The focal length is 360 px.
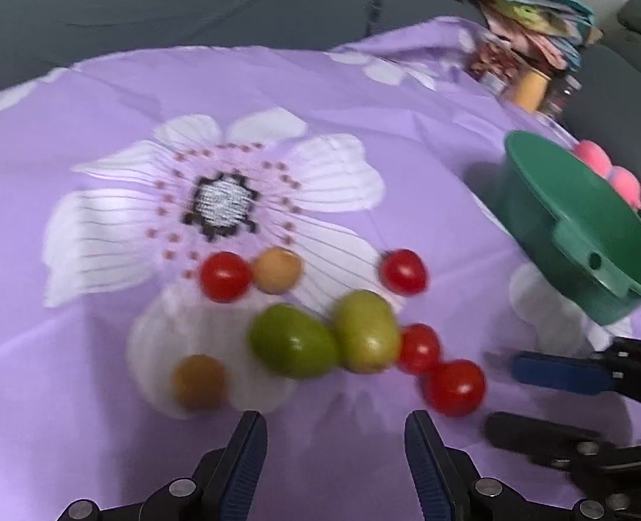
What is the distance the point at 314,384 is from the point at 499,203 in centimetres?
20.7

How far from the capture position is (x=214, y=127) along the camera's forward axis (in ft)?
0.881

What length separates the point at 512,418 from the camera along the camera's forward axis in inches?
4.79

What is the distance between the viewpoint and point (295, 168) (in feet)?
0.804

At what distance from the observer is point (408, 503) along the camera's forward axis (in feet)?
0.416

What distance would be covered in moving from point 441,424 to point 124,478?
5.95 inches

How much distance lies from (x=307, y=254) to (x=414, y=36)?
56.0 cm

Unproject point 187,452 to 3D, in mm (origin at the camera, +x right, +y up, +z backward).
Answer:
(-56, -76, -126)

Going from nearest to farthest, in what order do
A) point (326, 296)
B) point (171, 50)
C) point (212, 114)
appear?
point (326, 296) → point (212, 114) → point (171, 50)

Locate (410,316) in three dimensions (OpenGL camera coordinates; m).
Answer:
(0.054, -0.033, -0.212)

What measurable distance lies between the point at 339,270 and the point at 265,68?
323mm

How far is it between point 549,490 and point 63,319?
0.252 meters

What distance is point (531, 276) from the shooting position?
8.73 inches

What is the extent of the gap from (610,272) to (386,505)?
199 millimetres

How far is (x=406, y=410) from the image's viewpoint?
167 millimetres

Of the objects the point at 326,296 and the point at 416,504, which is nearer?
the point at 416,504

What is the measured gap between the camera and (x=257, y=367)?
0.550ft

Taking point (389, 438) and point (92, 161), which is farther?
point (92, 161)

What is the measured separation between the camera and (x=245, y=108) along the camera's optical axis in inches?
12.19

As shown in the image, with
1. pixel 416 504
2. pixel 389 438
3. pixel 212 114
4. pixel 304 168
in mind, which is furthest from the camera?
pixel 212 114

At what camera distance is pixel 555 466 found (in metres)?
0.100

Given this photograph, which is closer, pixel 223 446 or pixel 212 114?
pixel 223 446

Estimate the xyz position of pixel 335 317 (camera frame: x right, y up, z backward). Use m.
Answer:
(0.008, -0.028, -0.177)
